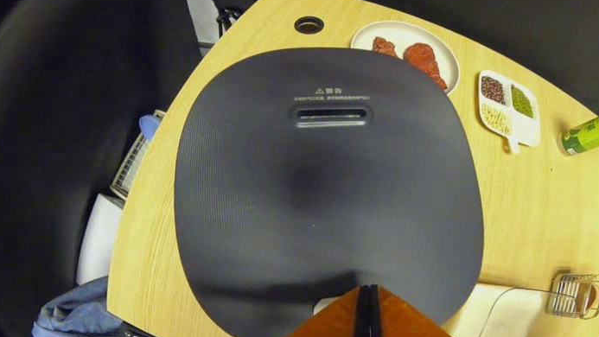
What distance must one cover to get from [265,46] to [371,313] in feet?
1.580

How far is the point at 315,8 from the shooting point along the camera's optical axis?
0.480 meters

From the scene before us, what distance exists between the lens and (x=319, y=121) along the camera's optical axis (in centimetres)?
17.9

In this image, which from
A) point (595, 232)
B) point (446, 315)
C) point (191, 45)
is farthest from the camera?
point (191, 45)

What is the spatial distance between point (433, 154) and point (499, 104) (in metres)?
0.391

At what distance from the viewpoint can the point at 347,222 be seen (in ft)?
0.533

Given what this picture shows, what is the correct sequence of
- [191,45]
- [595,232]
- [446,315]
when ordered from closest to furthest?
[446,315] → [595,232] → [191,45]

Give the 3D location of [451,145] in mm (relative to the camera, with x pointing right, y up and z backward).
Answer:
(107, 20, -174)

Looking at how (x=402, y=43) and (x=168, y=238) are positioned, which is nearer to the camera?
(x=168, y=238)

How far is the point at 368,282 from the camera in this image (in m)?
0.153

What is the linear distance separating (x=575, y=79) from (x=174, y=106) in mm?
868

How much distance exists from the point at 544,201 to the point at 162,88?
127.9 centimetres

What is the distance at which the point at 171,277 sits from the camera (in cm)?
34.6

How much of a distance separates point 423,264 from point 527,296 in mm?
357

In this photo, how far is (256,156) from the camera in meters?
0.174

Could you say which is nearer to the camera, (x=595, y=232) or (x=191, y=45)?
(x=595, y=232)

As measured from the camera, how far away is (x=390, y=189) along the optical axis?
0.547ft

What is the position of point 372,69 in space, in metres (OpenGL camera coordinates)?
(0.051, 0.085, -0.189)

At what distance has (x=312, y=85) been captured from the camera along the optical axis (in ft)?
0.609

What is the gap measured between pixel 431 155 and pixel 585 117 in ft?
2.341

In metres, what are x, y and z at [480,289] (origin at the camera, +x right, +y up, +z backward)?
(0.244, -0.195, -0.291)

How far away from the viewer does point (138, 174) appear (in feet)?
1.283

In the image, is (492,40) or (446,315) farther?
(492,40)
